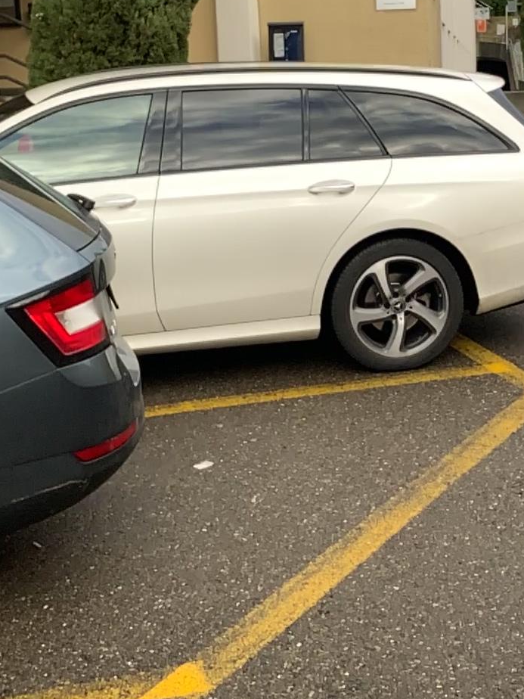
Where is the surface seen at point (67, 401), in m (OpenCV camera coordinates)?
(-0.55, 0.14, 3.53)

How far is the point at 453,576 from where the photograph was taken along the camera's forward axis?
367 centimetres

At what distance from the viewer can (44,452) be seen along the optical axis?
355 cm

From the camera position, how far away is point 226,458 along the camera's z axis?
466 cm

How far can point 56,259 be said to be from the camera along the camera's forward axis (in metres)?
3.70

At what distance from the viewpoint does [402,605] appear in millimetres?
3525

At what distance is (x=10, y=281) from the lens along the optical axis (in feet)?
11.6

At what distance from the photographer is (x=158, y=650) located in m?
3.35

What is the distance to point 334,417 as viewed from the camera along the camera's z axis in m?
5.03

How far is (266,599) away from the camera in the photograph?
3599 millimetres
